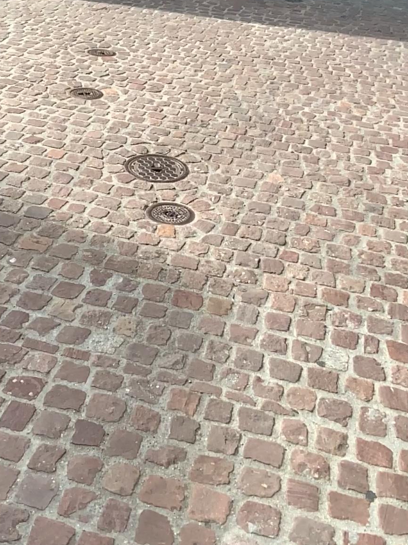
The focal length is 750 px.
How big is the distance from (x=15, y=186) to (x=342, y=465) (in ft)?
5.93

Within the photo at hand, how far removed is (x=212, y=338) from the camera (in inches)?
96.3

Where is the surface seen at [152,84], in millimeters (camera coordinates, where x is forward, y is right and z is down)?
(4401, -308, -1125)

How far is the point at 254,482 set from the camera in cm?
196

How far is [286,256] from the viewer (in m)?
2.91

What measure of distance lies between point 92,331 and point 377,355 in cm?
92

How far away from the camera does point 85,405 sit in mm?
2111

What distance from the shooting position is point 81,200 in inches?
122

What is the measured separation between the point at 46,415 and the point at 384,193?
204 cm

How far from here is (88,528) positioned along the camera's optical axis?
1774 millimetres

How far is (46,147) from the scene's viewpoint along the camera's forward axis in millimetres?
3475

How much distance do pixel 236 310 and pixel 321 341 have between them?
30cm

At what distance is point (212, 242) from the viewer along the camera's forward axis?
294cm

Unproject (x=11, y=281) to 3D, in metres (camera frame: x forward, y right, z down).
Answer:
(2.57, -0.66, 0.03)

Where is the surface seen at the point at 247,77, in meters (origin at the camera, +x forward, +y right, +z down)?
(4.73, 0.28, -1.25)

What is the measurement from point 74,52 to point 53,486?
11.6 feet

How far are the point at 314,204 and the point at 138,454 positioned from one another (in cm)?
166

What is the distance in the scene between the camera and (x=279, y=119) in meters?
4.14
